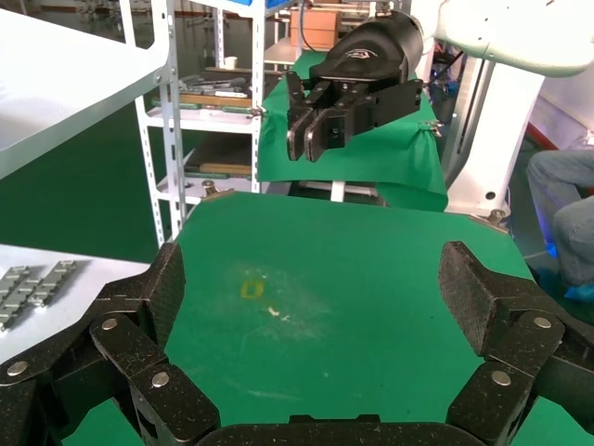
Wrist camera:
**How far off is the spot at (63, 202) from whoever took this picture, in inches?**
Along the camera's viewing axis, the spot at (63, 202) is 93.6 in out.

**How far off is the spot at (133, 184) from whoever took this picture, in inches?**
Along the camera's viewing axis, the spot at (133, 184) is 102.4 in out.

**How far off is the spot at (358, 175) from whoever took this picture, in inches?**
Along the camera's viewing axis, the spot at (358, 175) is 62.0 in out.

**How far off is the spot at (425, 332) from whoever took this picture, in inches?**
Along the camera's viewing axis, the spot at (425, 332) is 22.1 in out.

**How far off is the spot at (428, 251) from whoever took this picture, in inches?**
Along the camera's viewing axis, the spot at (428, 251) is 28.5 in out.

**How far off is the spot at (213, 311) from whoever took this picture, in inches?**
Along the camera's viewing axis, the spot at (213, 311) is 22.0 in out.

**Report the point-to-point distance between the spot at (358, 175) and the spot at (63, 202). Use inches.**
The spot at (358, 175) and the spot at (63, 202) sit about 72.1 in from each other.

